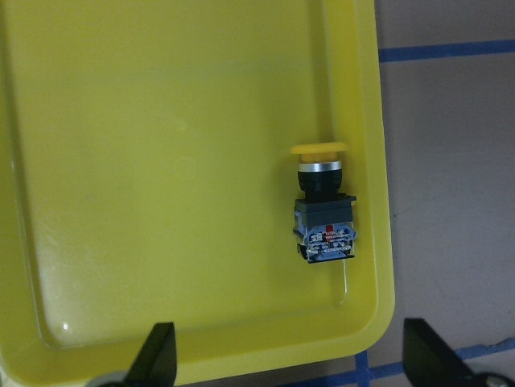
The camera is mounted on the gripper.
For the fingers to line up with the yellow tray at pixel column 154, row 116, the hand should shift 82 mm to the left.
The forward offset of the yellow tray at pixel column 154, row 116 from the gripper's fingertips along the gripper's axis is 101 mm.
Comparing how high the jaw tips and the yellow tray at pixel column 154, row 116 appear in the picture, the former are lower.
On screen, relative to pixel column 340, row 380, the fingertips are higher.
